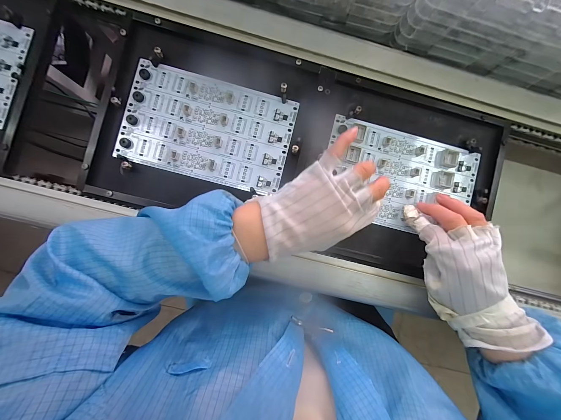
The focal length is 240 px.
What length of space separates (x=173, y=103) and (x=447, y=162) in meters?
0.371

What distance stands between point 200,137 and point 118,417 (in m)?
0.272

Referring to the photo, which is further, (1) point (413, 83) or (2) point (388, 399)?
(1) point (413, 83)

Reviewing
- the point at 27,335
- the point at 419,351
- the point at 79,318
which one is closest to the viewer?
the point at 27,335

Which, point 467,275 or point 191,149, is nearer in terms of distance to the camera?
point 467,275

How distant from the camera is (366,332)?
297mm

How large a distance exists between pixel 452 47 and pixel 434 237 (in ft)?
0.774

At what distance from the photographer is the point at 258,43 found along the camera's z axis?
30.1 cm

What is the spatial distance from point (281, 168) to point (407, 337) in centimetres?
110.6

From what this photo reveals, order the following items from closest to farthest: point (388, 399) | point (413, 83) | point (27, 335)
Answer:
point (27, 335) < point (388, 399) < point (413, 83)

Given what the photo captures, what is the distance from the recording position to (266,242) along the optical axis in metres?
0.221

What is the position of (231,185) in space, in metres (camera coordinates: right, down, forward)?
(-0.063, -0.032, 0.302)

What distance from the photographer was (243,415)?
0.174m

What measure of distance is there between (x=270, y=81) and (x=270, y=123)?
54mm

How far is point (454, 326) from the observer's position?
0.839ft

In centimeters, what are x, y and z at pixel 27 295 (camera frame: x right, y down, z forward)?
(-19.3, 6.6, 18.0)

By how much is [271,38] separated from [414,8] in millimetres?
165

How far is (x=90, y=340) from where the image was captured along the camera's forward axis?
18.1 cm

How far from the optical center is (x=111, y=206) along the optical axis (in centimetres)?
29.7

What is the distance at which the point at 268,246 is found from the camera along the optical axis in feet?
0.729

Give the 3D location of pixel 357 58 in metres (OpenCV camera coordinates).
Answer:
(0.100, -0.197, 0.306)

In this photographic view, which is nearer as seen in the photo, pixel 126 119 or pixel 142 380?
pixel 142 380

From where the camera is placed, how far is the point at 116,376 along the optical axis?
17.4 cm
